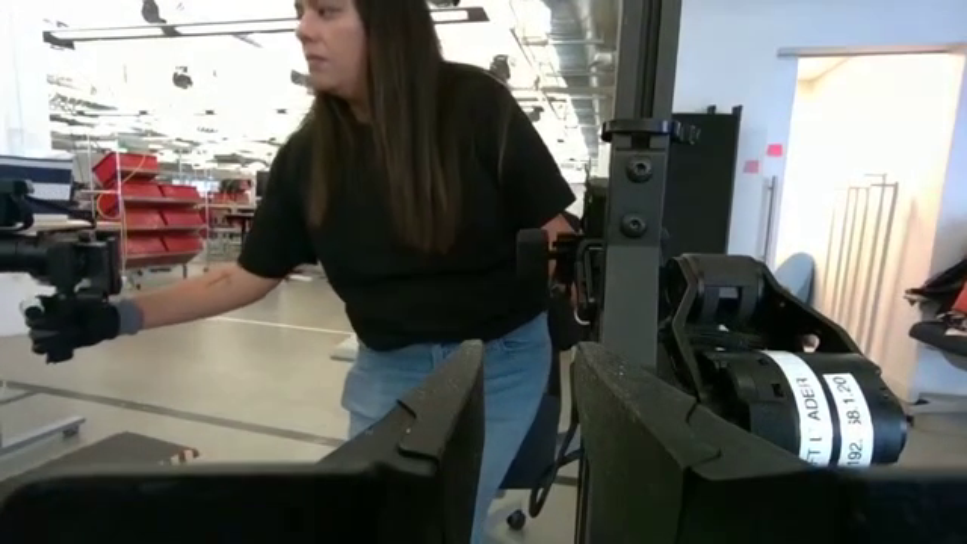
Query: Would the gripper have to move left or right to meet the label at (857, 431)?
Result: Right
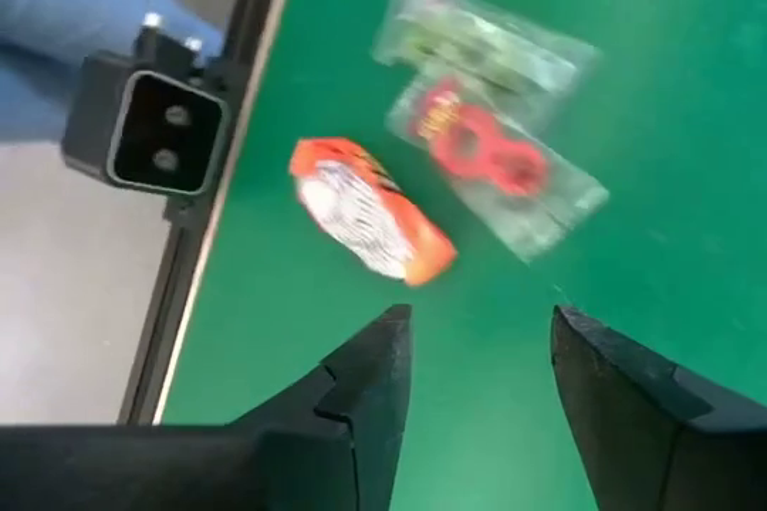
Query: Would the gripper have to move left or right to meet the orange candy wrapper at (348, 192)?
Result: Left
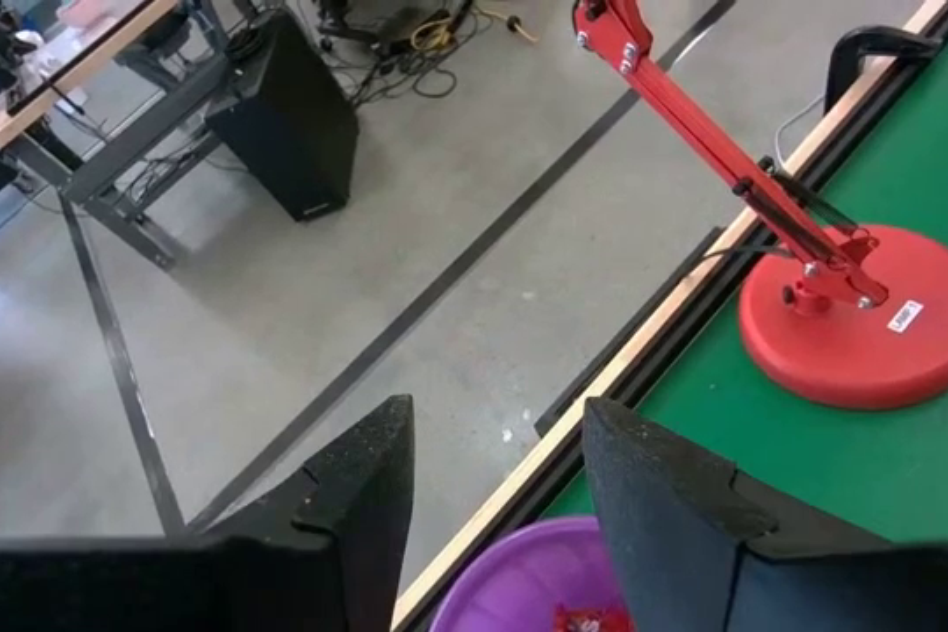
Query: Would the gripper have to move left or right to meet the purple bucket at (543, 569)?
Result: Right
